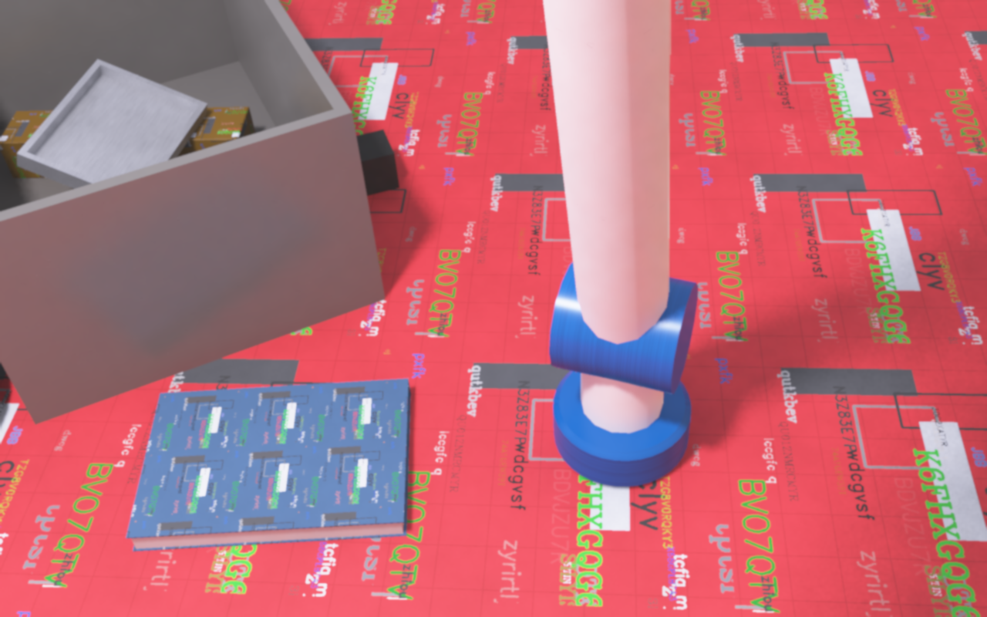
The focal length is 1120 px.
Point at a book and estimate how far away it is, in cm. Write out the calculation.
Pixel: (274, 466)
Opposite edges: (141, 472), (408, 457)
Size in the image = √((408 − 141)² + (472 − 457)²) = 267 px
Physical size ≈ 17.2 cm
Distance from the camera = focal length × physical size ÷ size in the image = 1120 × 17.2 ÷ 267 = 72.1 cm
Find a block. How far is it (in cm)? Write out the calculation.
Pixel: (377, 163)
Opposite edges: (373, 132), (383, 191)
Size in the image = √((383 − 373)² + (191 − 132)²) = 60 px
Physical size ≈ 4.9 cm
Distance from the camera = focal length × physical size ÷ size in the image = 1120 × 4.9 ÷ 60 = 91.5 cm
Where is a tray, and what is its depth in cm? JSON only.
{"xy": [110, 128], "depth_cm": 90.8}
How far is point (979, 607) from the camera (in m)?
0.638
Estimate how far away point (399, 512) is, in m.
0.688
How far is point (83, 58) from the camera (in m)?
1.013
